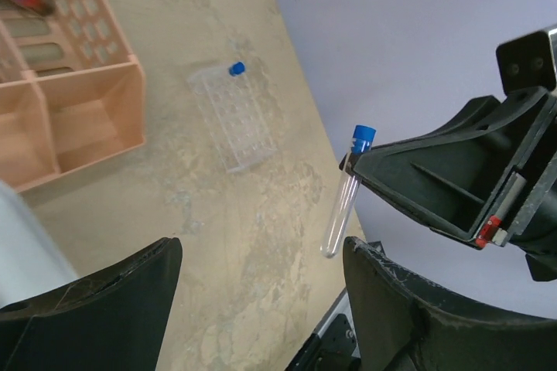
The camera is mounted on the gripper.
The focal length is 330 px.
Which direction, right or left, gets the peach divided organizer at (35, 125) over to the blue cap at (237, 69)? Answer in JSON.
Answer:
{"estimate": "right"}
Which way does the blue cap at (237, 69) need to move relative to the camera to reach the peach divided organizer at (35, 125), farther or closer? Answer in JSON.
Answer:
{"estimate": "closer"}
Ignoring left and right, is the blue cap at (237, 69) up or down from the peach divided organizer at (35, 125) in the picture? Answer in JSON.
Answer:
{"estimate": "up"}
